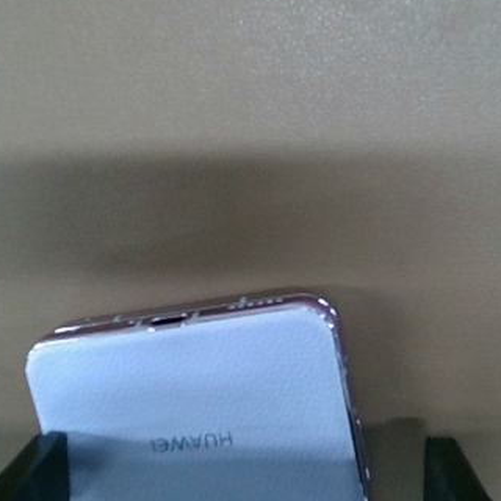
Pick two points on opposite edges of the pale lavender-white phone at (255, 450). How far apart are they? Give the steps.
Actual size ~ 6.9 cm
Endpoints: (70, 478), (358, 436)
Size in the image = sqrt((358 - 70)**2 + (478 - 436)**2) = 291 px
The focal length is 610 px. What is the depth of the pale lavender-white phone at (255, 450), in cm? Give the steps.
Depth = focal length * actual size / size in the image = 610 * 6.9 / 291 = 14.5 cm
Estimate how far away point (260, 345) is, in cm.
13.4
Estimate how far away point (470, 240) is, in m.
0.143
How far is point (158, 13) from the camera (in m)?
0.135
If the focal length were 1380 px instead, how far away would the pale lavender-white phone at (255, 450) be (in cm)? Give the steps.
Depth = focal length * actual size / size in the image = 1380 * 6.9 / 291 = 32.7 cm
